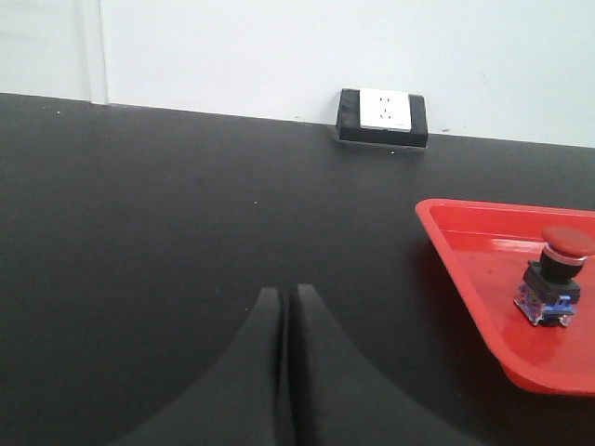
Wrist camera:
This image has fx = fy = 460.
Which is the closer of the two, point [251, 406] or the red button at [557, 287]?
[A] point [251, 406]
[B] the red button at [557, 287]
[A] point [251, 406]

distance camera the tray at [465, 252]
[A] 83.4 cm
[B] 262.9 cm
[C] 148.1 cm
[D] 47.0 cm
[D] 47.0 cm

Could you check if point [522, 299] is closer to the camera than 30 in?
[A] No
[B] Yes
[B] Yes

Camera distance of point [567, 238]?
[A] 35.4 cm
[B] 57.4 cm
[A] 35.4 cm

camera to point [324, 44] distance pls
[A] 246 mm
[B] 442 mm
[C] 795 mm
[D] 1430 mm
[C] 795 mm

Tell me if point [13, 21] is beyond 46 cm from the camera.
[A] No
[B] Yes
[B] Yes

